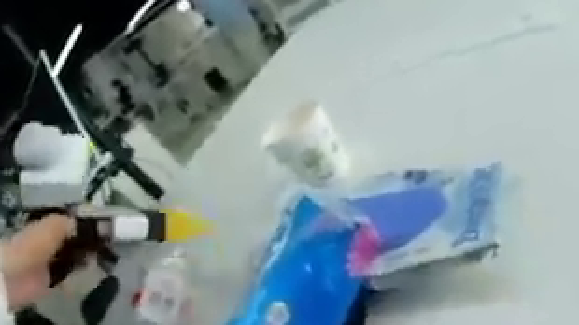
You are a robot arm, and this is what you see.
<question>need width of the cup at (303,142)
(Unit: centimetres)</question>
<answer>Maybe 6.1 centimetres.</answer>
<question>Estimate the physical length of the cup at (303,142) from the picture. (Unit: centimetres)</question>
<answer>About 8.7 centimetres.</answer>
